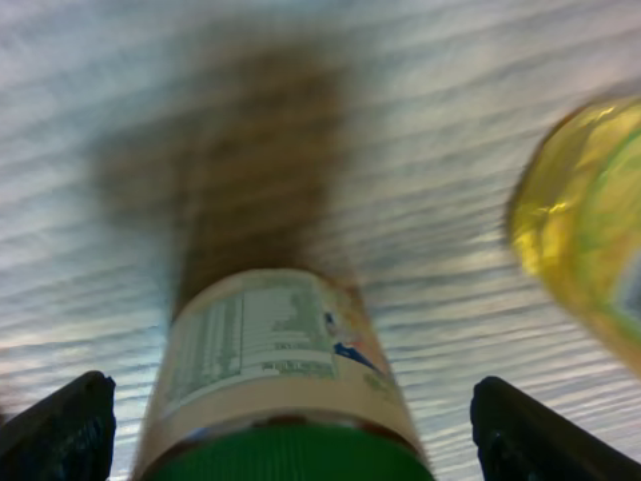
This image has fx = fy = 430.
From the jaws, how far left or right is the yellow bottle @ (624, 207)?
(A) left by 7.2 centimetres (B) right by 7.2 centimetres
=> B
Give the up/down error between the gripper's forward axis and the yellow bottle @ (624, 207), measured in the wrist camera view.
(A) up by 3.7 centimetres (B) down by 3.7 centimetres
=> A
how far is the green lid @ (295, 452) away from the gripper tips
=> 2.4 centimetres
In the approach direction, what's the distance between the fingertips and the yellow bottle @ (624, 207)?
(A) 2.0 centimetres (B) 6.2 centimetres (C) 3.5 centimetres
=> A
